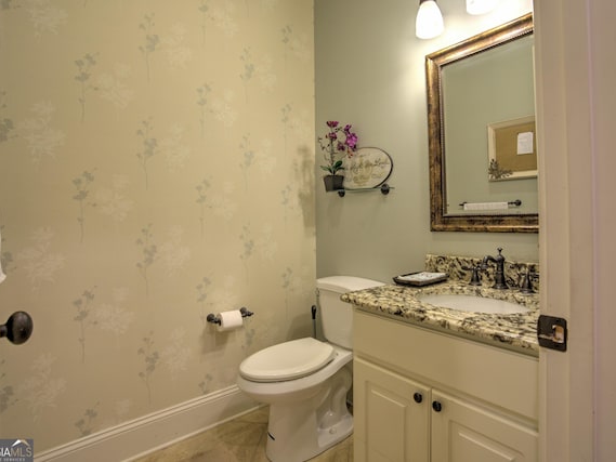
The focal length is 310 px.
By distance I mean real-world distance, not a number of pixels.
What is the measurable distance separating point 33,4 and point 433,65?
5.85 feet

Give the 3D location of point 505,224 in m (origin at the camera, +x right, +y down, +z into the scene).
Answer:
(0.82, -0.03, 1.27)

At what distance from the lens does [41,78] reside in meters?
1.30

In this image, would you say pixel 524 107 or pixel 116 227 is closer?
pixel 524 107

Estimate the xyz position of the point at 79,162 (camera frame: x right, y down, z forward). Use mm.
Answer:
(-1025, -307, 1382)

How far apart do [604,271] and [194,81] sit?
185 cm

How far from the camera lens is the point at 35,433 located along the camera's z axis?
4.23 feet

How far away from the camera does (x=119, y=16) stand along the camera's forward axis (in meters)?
1.47

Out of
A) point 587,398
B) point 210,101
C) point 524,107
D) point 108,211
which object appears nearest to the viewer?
point 587,398

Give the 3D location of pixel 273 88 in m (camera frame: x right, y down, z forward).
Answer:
(-0.22, -0.93, 1.99)

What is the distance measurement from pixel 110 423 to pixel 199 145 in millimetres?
1441

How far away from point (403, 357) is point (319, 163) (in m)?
1.48

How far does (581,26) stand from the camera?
1.48ft

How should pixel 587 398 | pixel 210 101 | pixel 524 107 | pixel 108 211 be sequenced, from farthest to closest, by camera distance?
pixel 210 101 > pixel 108 211 > pixel 524 107 > pixel 587 398

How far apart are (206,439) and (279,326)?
716 millimetres

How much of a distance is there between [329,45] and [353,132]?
2.20 ft

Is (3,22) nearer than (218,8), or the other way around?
(3,22)

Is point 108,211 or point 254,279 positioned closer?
point 108,211

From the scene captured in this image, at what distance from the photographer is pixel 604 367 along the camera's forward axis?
0.44 meters

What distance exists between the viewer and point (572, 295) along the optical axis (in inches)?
18.3

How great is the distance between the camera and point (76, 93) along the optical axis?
4.50ft

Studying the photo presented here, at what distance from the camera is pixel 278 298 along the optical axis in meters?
2.02

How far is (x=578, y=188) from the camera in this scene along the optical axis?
454 millimetres
